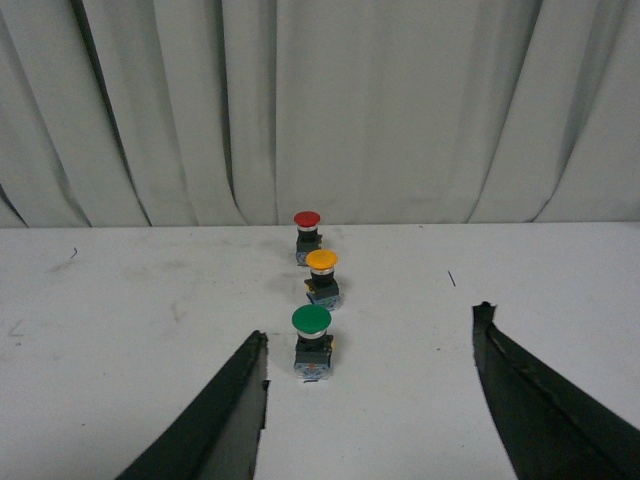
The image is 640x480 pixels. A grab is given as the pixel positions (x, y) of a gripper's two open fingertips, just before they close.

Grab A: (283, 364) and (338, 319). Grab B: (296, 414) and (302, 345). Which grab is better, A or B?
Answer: A

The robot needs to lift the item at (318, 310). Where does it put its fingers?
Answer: [[284, 338], [342, 341]]

